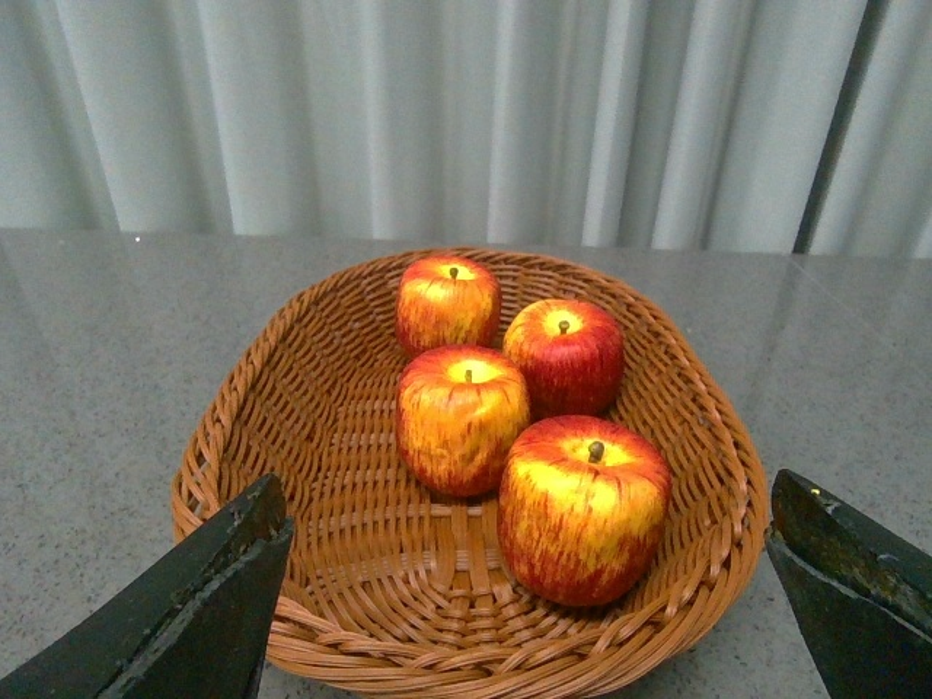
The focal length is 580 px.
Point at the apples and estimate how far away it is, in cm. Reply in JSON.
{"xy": [583, 503], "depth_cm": 20.3}
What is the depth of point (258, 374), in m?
0.291
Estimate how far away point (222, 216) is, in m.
0.695
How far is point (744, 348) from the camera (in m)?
0.460
